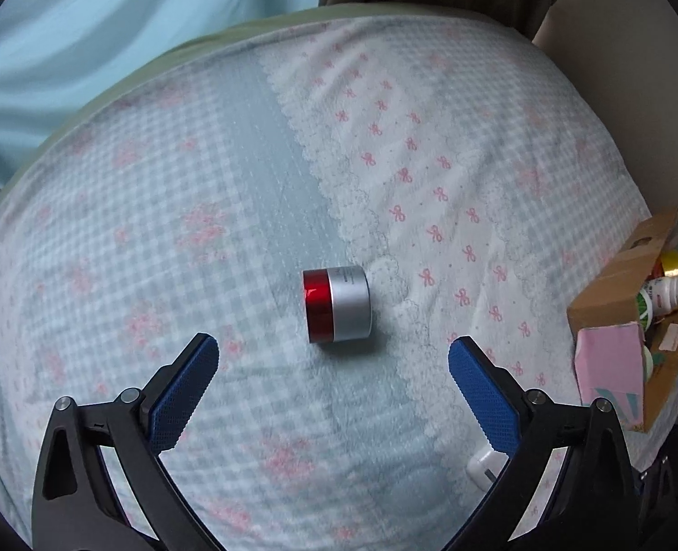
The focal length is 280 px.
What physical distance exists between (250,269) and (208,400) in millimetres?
119

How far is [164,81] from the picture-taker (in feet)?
0.826

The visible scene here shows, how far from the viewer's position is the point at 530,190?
0.252 metres

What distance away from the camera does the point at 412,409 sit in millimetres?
209

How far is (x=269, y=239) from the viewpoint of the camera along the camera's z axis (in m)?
0.229

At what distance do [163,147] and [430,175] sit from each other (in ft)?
0.943

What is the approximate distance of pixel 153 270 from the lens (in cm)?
21.6

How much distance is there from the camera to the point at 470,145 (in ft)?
0.848

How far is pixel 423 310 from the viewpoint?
0.739 feet

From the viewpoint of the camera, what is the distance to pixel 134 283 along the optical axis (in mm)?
212

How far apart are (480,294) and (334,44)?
35.4 cm

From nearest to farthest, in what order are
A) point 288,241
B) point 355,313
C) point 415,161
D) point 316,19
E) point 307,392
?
point 355,313, point 307,392, point 288,241, point 415,161, point 316,19

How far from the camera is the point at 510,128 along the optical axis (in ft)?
0.884

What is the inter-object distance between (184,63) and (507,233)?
0.457 metres

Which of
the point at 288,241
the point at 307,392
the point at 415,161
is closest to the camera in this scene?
the point at 307,392

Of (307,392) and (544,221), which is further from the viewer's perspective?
(544,221)

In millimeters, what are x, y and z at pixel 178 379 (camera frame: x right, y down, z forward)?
(-53, 36, 77)

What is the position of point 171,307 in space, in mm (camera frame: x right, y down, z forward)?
(-145, 30, 212)

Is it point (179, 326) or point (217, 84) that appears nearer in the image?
point (179, 326)

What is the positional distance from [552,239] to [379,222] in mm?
203

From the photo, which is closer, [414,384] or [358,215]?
[414,384]

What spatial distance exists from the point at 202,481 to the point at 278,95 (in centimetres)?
40.2

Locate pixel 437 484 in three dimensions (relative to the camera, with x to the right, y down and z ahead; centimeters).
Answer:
(9.1, 19.6, 19.4)
